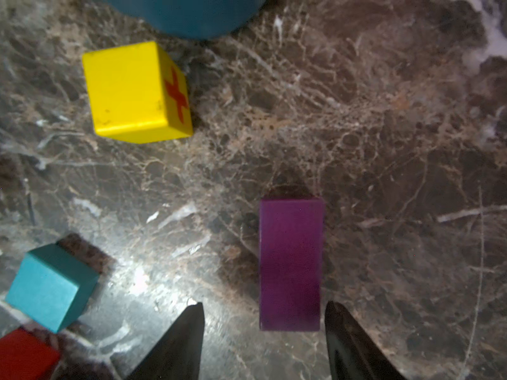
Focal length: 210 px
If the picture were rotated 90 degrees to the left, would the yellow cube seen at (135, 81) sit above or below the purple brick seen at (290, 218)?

below

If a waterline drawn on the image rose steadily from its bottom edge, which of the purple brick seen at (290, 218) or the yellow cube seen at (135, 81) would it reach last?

the yellow cube

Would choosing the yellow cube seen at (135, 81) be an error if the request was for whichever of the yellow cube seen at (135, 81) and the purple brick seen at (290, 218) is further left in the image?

no

